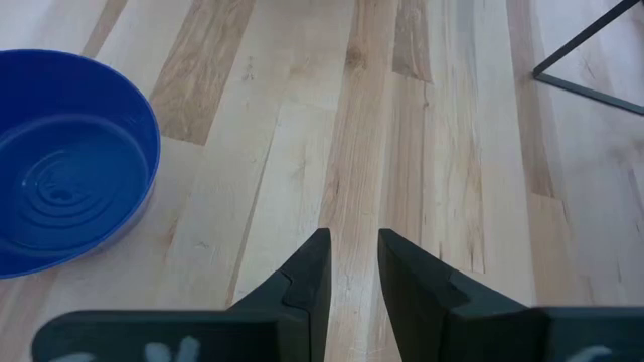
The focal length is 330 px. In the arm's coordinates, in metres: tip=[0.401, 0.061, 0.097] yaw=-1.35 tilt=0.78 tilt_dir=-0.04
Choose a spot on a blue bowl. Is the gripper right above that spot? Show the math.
Blue bowl: at (78, 127)
Spot straight below the gripper: (297, 274)
Error right in the picture ~ -0.142 m
Error up in the picture ~ 0.083 m
Picture right, in the arm's axes = (cos(yaw), sin(yaw)) = (cos(-1.35), sin(-1.35)) = (0.219, -0.976)
Picture up, in the arm's axes = (-sin(yaw), cos(yaw)) = (0.976, 0.219)
Move = error right * picture right + error up * picture up = -0.142 * (0.219, -0.976) + 0.083 * (0.976, 0.219) = (0.050, 0.157) m
Goal = tip + move = (0.401, 0.061) + (0.050, 0.157) = (0.451, 0.218) m
Distance to move = sqrt(0.050**2 + 0.157**2) = 0.165 m
Lined up (within 0.02 m)? 0.165 >= 0.02, so no
